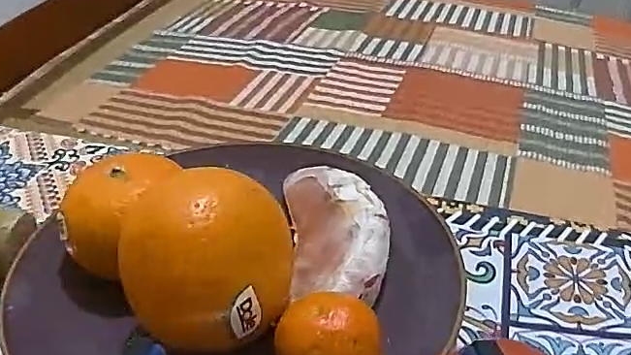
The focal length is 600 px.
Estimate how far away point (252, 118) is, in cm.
77.6
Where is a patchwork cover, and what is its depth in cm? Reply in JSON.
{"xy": [472, 88], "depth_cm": 83.6}
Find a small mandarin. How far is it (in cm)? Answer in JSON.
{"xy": [328, 345], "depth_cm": 19.1}
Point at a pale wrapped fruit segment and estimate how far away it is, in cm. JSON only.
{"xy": [341, 233], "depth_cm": 25.1}
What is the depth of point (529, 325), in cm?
24.6
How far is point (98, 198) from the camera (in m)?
0.237
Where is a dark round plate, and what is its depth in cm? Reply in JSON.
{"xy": [94, 340], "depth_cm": 22.9}
